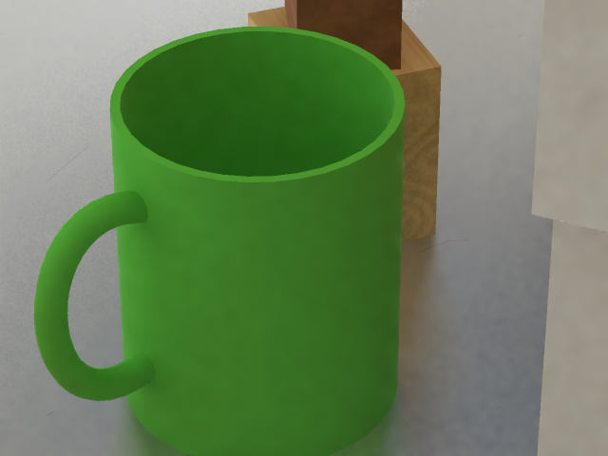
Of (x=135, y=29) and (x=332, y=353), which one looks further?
(x=135, y=29)

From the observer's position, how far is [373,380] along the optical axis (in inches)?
29.93

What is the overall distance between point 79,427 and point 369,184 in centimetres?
13.0

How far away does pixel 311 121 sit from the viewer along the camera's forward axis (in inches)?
30.76

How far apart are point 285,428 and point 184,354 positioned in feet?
0.13

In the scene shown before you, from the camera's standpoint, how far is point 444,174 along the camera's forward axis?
2.920 ft

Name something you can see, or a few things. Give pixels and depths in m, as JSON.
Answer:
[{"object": "mug", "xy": [246, 260], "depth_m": 0.712}]

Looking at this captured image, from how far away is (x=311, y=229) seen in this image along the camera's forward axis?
710 mm

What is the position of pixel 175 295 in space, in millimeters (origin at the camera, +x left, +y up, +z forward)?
(38, -20, 728)

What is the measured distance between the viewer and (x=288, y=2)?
0.84 m

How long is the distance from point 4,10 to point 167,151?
233mm

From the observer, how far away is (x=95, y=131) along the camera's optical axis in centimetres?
91.4

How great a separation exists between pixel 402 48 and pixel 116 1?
0.20 metres

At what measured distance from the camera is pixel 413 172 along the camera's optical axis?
84.0 centimetres

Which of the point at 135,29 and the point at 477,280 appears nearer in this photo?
the point at 477,280

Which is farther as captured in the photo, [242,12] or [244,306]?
[242,12]

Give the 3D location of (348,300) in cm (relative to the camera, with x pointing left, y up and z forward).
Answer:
(-1.3, -2.2, 73.2)

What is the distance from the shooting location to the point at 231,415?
2.448 feet
